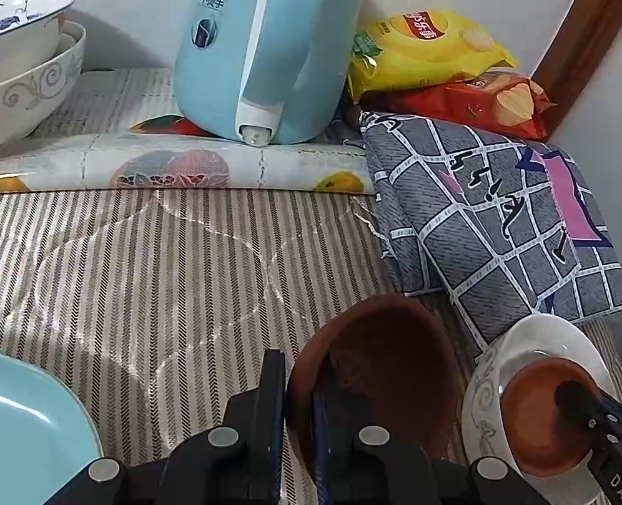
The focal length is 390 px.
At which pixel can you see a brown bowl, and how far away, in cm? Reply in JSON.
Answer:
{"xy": [381, 367], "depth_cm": 13.6}

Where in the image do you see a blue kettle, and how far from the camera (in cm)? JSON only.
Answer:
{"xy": [275, 17], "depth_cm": 17.1}

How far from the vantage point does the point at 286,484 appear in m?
0.167

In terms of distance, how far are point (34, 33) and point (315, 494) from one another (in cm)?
33.8

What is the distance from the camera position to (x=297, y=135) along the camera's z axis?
29.6 centimetres

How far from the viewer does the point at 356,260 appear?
0.878ft

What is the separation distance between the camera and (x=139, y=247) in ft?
0.737

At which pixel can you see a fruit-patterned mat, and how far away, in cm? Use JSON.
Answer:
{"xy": [100, 161], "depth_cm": 22.5}

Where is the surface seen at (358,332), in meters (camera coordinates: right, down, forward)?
(0.017, 0.028, 0.134)

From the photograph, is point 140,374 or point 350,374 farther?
point 140,374

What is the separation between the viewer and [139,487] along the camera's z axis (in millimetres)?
61

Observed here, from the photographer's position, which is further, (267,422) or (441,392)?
(441,392)

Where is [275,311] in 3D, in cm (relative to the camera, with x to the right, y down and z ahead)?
(-2.1, 3.5, 22.6)

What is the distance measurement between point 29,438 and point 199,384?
0.096 metres

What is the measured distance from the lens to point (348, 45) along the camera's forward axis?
0.928ft

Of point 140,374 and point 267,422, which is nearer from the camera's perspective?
point 267,422

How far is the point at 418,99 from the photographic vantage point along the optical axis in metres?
0.347

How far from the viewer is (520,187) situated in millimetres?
292

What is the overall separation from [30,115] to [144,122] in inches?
4.18

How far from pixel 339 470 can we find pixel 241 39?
250 mm
